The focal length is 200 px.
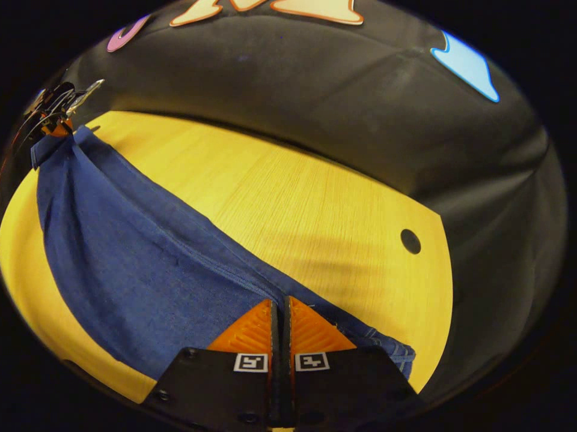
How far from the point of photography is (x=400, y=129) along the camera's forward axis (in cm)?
26.1

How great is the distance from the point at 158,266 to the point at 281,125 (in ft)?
1.054

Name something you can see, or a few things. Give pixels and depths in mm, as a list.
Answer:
- table (286, 192): 288 mm

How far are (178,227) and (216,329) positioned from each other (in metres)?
0.135

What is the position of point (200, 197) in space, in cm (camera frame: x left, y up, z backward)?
(11.8, 2.9, -23.9)

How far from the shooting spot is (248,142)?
0.345 meters

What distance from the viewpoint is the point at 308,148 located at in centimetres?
36.2

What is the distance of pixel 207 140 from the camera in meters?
0.318

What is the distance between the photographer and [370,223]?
298mm

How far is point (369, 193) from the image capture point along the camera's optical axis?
0.349 meters

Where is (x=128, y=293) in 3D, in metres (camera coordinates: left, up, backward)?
(0.166, -0.090, -0.133)

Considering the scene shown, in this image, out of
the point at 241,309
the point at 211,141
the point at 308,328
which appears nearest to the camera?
the point at 308,328

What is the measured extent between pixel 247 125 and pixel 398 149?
29.6 centimetres

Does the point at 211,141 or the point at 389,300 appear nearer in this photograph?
the point at 389,300

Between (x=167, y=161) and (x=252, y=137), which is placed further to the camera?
(x=252, y=137)

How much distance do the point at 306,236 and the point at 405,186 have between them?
0.290 meters

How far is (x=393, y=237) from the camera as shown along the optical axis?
0.965ft

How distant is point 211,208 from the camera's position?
0.233 metres
